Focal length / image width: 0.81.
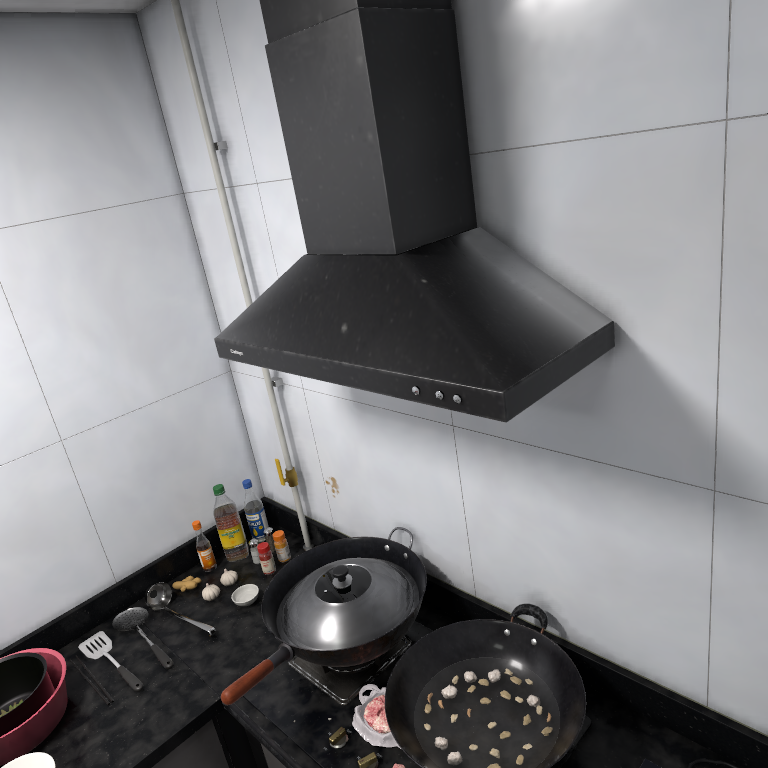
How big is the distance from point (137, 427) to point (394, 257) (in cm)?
124.5

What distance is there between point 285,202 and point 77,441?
3.079 feet

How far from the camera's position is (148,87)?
6.033 feet

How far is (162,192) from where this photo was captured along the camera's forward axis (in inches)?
75.35

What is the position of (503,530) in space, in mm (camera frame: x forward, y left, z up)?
(1497, -286, -351)

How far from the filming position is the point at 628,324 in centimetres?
108.2

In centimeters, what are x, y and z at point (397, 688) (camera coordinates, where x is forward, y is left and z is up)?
(138.5, -3.0, -67.4)

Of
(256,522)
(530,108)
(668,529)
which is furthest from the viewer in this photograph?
(256,522)

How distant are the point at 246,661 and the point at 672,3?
1.72m

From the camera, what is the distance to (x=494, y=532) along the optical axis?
4.996ft

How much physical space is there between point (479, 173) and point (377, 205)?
24.0cm

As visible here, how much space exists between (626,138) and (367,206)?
428 mm

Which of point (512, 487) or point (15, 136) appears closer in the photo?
point (512, 487)

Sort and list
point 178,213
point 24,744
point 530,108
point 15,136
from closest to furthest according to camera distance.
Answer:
point 530,108 < point 24,744 < point 15,136 < point 178,213

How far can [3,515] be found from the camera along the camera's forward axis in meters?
1.73

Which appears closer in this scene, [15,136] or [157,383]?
[15,136]

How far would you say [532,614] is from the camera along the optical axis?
4.817 ft

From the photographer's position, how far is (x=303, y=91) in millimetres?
1093

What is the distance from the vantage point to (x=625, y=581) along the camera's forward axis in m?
1.29

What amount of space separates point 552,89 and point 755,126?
31.7 cm

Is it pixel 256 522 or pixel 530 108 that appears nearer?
pixel 530 108

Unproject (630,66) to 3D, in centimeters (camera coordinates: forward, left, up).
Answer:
(93.0, -36.7, 47.2)

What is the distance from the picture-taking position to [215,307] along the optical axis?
2.09 m
